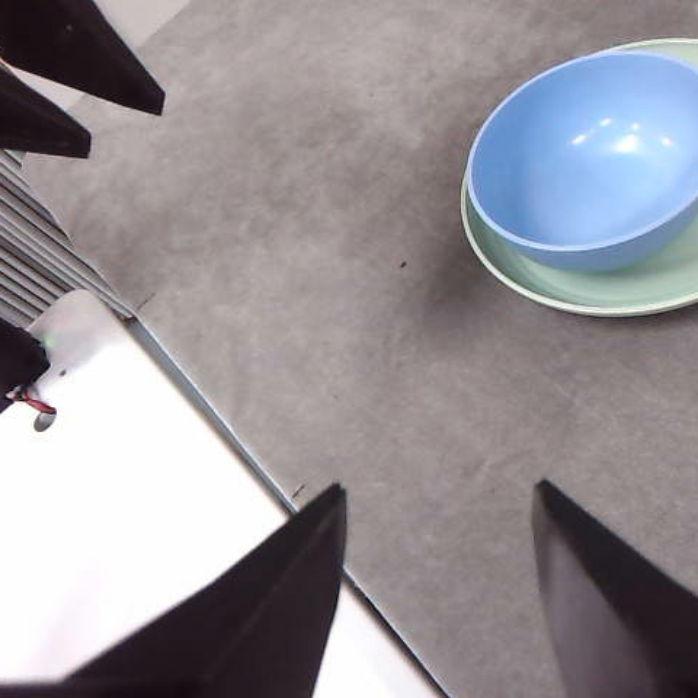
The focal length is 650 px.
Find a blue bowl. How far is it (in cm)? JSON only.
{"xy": [594, 166], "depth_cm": 40.3}
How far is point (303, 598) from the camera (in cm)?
9.4
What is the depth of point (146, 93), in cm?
22.4
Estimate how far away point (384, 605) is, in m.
0.32
